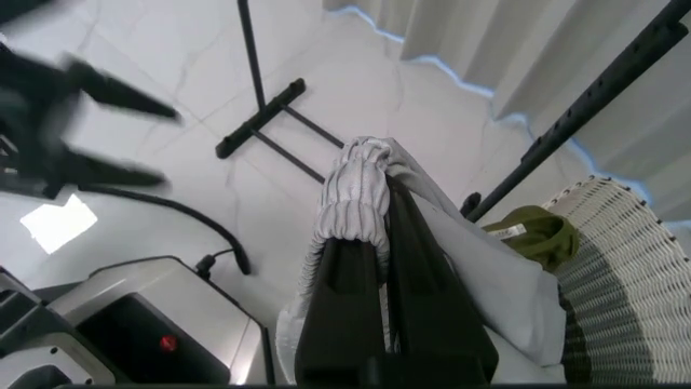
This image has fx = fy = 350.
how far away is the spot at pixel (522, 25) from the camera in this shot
I'd say 1063 millimetres.
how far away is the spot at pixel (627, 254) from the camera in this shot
I'd say 679 millimetres.
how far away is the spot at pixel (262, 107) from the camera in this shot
I'd say 1114 millimetres.
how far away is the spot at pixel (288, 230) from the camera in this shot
I'd say 1009 millimetres.
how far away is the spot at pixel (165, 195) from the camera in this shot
I'd say 1018 millimetres.
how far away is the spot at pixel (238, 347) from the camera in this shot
I'd say 641 millimetres.
